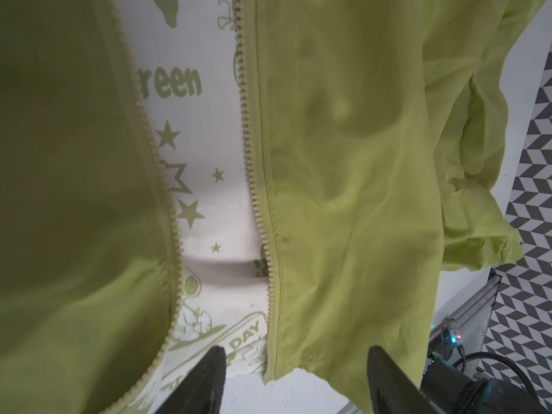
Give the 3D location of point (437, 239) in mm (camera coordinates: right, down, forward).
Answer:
(116, 22, 161)

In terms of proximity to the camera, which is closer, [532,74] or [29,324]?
[29,324]

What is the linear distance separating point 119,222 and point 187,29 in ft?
0.270

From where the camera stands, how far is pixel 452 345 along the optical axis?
410 millimetres

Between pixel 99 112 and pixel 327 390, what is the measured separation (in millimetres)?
331

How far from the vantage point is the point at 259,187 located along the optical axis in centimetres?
13.4

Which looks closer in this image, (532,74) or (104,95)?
(104,95)

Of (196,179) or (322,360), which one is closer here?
(196,179)

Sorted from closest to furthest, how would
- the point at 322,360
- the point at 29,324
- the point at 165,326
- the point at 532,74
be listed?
the point at 29,324, the point at 165,326, the point at 322,360, the point at 532,74

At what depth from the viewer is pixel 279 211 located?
141 mm

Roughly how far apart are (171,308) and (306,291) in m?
0.092

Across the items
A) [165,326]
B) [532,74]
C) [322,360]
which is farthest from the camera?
[532,74]

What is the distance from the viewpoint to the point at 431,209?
15.8 cm

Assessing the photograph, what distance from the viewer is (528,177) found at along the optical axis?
0.426 m

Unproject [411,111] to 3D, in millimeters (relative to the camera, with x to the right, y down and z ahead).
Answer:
(81, -52, 138)

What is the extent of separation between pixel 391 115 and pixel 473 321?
0.581 metres

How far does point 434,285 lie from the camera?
6.59 inches

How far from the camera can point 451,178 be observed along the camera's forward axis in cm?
24.2

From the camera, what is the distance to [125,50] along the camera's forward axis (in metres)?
0.096

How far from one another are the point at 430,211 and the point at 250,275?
0.130 meters

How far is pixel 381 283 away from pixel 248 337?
0.107m

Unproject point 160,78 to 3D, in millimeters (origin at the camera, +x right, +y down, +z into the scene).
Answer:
(-49, -51, 104)

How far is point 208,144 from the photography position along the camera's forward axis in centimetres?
12.0
